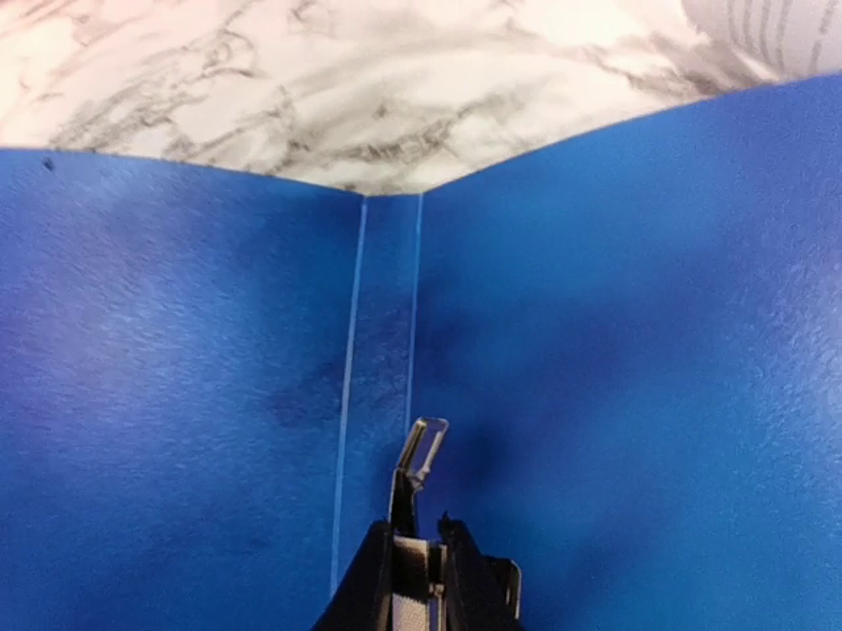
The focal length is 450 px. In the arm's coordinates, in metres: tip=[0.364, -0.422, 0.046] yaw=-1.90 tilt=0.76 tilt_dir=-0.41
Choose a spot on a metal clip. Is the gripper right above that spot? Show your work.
Metal clip: pixel (424, 450)
Going straight down, the gripper lands at: (418, 540)
Error right in the picture: about 0.002 m
Error up in the picture: about 0.022 m
Picture right, in the arm's axes = (cos(yaw), sin(yaw)) = (cos(-1.90), sin(-1.90)) = (-0.323, -0.946)
Picture up, in the arm's axes = (-sin(yaw), cos(yaw)) = (0.946, -0.323)
Move = error right * picture right + error up * picture up = 0.002 * (-0.323, -0.946) + 0.022 * (0.946, -0.323) = (0.020, -0.009) m
Target = tip + move = (0.364, -0.422) + (0.020, -0.009) = (0.384, -0.431) m
Distance to move = sqrt(0.020^2 + (-0.009)^2) = 0.022 m
Lined up (within 0.02 m)? 0.022 >= 0.02, so no
